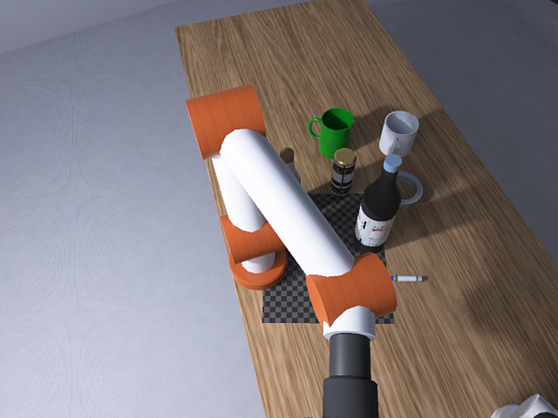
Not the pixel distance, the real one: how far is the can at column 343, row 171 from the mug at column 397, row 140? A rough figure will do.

approximately 8 inches

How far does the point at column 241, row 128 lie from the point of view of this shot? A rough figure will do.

approximately 26 inches

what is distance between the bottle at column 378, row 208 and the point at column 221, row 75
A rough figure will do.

approximately 31 inches

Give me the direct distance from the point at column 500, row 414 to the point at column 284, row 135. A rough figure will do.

approximately 33 inches

